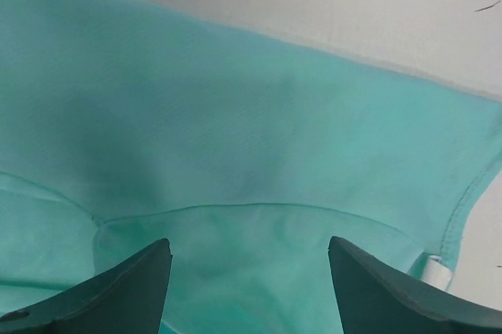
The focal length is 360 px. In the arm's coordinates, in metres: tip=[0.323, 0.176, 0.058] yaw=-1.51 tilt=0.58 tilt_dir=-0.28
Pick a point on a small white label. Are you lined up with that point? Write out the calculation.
Small white label: pixel (435, 274)
Spot straight below the gripper: (233, 213)
Error right in the picture ≈ 0.140 m
Error up in the picture ≈ -0.060 m
Picture right, in the arm's axes = (cos(yaw), sin(yaw)) = (cos(-1.51), sin(-1.51)) = (0.061, -0.998)
Picture up, in the arm's axes = (-sin(yaw), cos(yaw)) = (0.998, 0.061)
Move = error right × picture right + error up × picture up = 0.140 × (0.061, -0.998) + (-0.060) × (0.998, 0.061) = (-0.051, -0.143) m
Target = tip + move = (0.323, 0.176) + (-0.051, -0.143) = (0.272, 0.033) m
Distance to move = √((-0.051)² + (-0.143)²) = 0.152 m
Lined up (within 0.02 m)? 0.152 ≥ 0.02, so no
